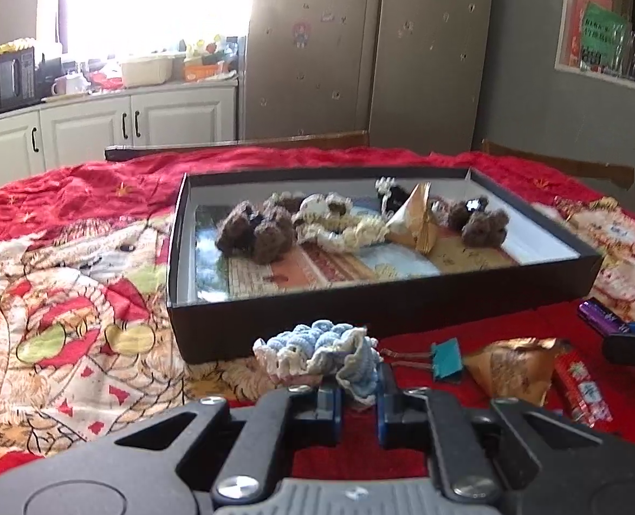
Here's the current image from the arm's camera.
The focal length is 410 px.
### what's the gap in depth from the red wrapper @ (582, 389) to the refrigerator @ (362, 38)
108cm

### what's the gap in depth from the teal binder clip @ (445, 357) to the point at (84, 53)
141cm

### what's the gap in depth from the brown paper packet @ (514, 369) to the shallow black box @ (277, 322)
3cm

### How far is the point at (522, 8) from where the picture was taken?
120cm

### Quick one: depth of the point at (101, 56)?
166cm

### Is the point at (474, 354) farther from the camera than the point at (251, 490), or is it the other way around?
the point at (474, 354)

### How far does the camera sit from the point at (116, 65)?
162cm

